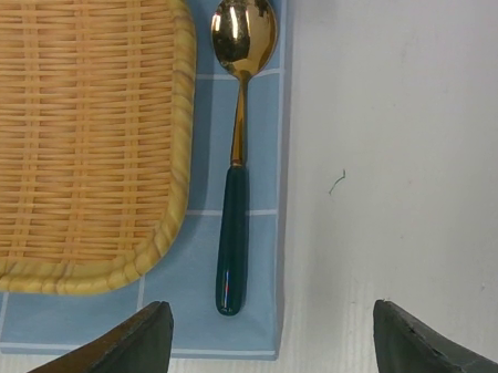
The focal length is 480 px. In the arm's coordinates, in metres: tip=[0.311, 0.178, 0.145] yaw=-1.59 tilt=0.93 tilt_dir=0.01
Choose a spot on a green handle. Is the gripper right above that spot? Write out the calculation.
Green handle: pixel (234, 229)
Where the gripper would land: (281, 294)
Gap right in the image ≈ -0.027 m
Gap up in the image ≈ 0.037 m
Image right, in the arm's axes = (cos(yaw), sin(yaw)) = (cos(-1.59), sin(-1.59)) = (-0.019, -1.000)
Image up, in the arm's axes = (-sin(yaw), cos(yaw)) = (1.000, -0.019)
Move = gap right × image right + gap up × image up = -0.027 × (-0.019, -1.000) + 0.037 × (1.000, -0.019) = (0.038, 0.026) m
Target = tip + move = (0.311, 0.178) + (0.038, 0.026) = (0.349, 0.204) m
Distance to move = √(0.038² + 0.026²) = 0.046 m
Lined up (within 0.02 m)? 0.046 ≥ 0.02, so no
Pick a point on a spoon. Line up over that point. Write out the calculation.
Spoon: pixel (244, 32)
Where the gripper would land: (281, 294)
Gap right in the image ≈ -0.021 m
Gap up in the image ≈ 0.146 m
Image right, in the arm's axes = (cos(yaw), sin(yaw)) = (cos(-1.59), sin(-1.59)) = (-0.019, -1.000)
Image up, in the arm's axes = (-sin(yaw), cos(yaw)) = (1.000, -0.019)
Move = gap right × image right + gap up × image up = -0.021 × (-0.019, -1.000) + 0.146 × (1.000, -0.019) = (0.146, 0.018) m
Target = tip + move = (0.311, 0.178) + (0.146, 0.018) = (0.457, 0.196) m
Distance to move = √(0.146² + 0.018²) = 0.147 m
Lined up before moving (within 0.02 m)? 0.147 ≥ 0.02, so no
